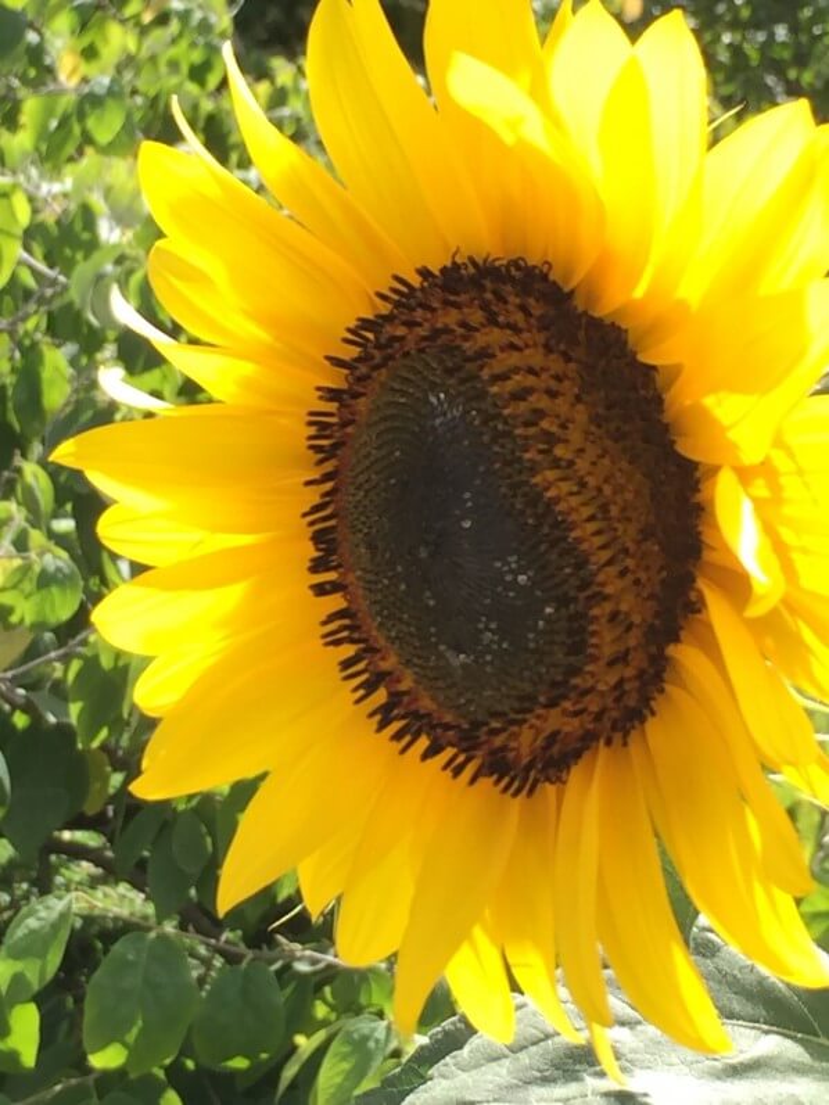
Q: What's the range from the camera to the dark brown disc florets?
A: Depth: 25.5 in.
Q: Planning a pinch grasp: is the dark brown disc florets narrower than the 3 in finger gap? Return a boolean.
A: False
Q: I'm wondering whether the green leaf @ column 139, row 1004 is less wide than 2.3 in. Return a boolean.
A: True
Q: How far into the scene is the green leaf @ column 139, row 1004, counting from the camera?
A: Approximately 27.2 in.
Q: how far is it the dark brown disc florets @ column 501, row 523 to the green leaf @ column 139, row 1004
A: They're about 6.5 in apart.
